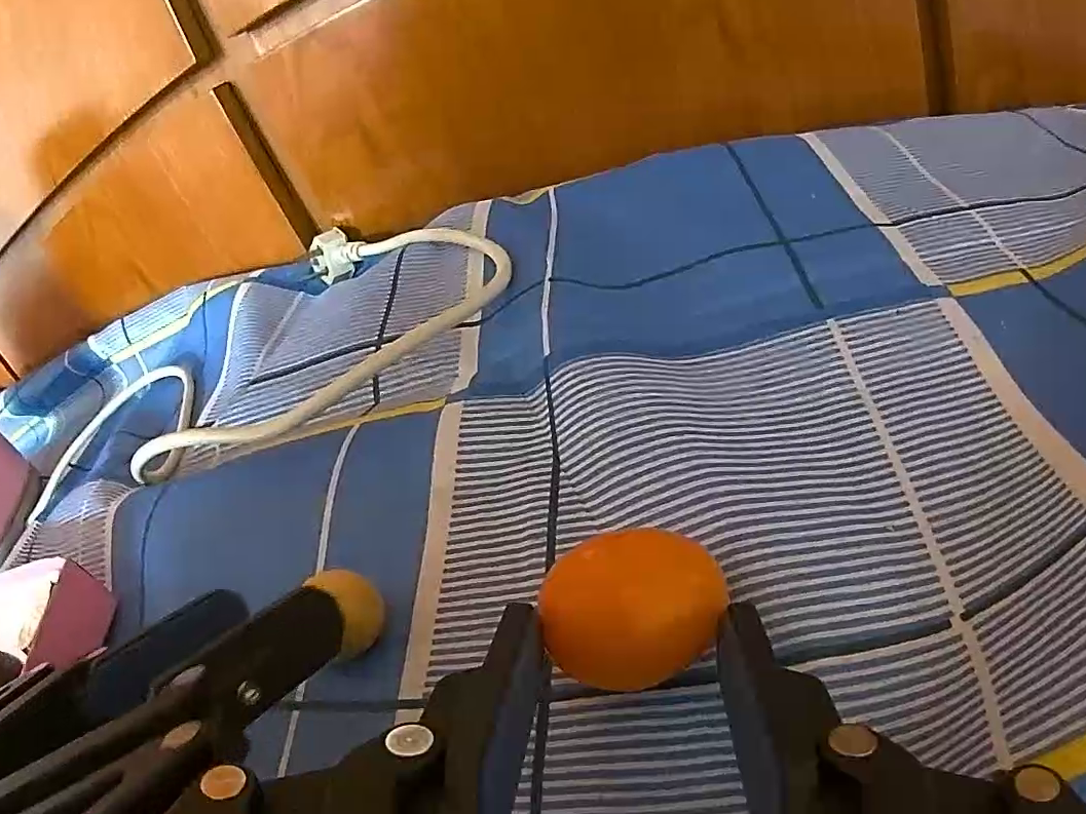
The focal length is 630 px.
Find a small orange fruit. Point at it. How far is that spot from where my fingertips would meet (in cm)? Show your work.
Where the fingertips would meet: pixel (633, 625), depth ≈ 12.9 cm
Small orange fruit: pixel (633, 604), depth ≈ 11.5 cm
Ahead = object depth - fingertip depth = 11.5 - 12.9 = -1.4 cm
Right of the fingertips ≈ 0.0 cm
Down from the fingertips ≈ -0.8 cm
Total distance = √(ahead² + right² + down²) = √((-1.4)² + 0.0² + (-0.8)²) = 1.6 cm
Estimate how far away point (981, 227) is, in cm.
20.4
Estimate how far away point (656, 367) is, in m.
0.198
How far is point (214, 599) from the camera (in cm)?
14.6
